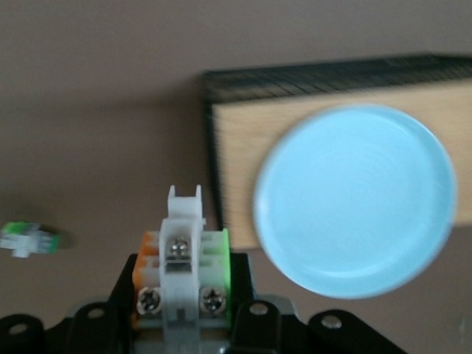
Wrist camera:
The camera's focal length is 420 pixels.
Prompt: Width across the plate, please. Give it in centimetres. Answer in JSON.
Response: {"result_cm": 18.9}

